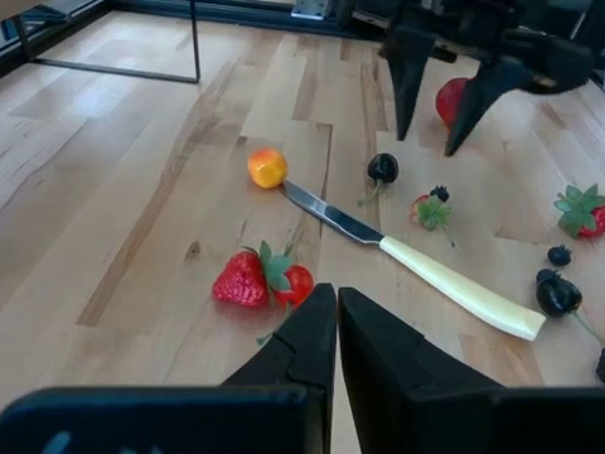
[request] So which is further, the point at (587,173) or the point at (153,44)?
[reply] The point at (153,44)
[request] How far into the scene is the point at (48,269), counting from the camera?
[reply] 25.0 centimetres
[request] For this image, determine the depth of the point at (125,121).
[reply] 38.7 centimetres
